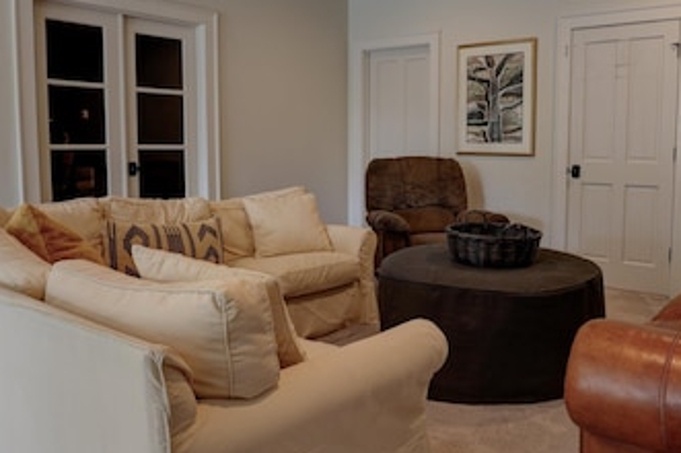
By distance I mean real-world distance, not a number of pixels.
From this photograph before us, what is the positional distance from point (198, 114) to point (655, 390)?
4.10m

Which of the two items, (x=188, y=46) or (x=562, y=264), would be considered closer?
(x=562, y=264)

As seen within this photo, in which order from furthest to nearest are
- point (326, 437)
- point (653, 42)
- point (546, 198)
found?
1. point (546, 198)
2. point (653, 42)
3. point (326, 437)

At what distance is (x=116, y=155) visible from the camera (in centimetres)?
442

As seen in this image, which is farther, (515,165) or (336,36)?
(336,36)

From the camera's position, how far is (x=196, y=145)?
190 inches

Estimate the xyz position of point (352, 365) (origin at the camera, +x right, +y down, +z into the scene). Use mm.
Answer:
(43, 361, 1592)

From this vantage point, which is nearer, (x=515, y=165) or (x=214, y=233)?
(x=214, y=233)

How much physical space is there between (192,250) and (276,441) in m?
1.81

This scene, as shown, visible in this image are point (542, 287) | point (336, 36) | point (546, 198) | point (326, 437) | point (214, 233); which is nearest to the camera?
point (326, 437)

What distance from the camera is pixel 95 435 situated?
54.8 inches

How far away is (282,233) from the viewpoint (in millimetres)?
3532

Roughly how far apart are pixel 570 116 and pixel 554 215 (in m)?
0.79

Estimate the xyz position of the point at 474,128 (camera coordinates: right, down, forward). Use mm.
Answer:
(1165, -843, 4954)

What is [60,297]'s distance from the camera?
65.1 inches

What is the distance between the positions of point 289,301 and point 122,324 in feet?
5.78

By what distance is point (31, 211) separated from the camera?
2.27m

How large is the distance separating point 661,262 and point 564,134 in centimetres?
119

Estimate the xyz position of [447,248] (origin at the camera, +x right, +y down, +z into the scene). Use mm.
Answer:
(556, 107, 2982)

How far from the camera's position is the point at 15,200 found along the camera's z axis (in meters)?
3.90

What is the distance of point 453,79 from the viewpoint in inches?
198

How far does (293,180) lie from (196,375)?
13.5 feet

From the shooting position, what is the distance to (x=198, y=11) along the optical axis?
180 inches
